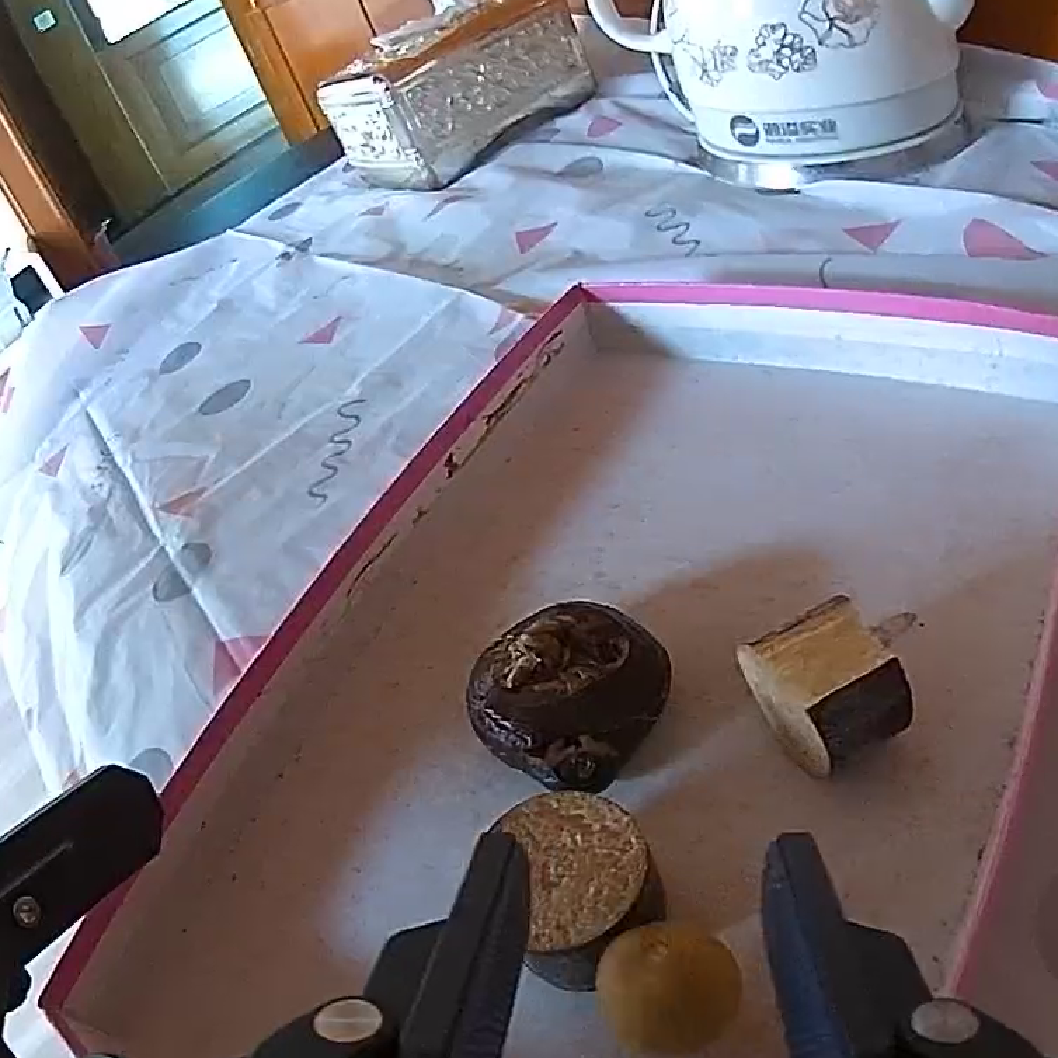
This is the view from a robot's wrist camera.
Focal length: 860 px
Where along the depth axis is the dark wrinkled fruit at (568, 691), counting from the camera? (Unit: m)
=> approx. 0.188 m
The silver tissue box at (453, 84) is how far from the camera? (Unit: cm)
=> approx. 48.2 cm
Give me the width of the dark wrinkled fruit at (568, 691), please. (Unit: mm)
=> approx. 43 mm
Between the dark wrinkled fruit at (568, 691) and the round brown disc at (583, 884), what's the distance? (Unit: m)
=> approx. 0.046 m
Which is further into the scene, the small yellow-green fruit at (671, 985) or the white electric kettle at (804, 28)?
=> the white electric kettle
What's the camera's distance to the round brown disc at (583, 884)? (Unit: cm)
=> approx. 15.7 cm
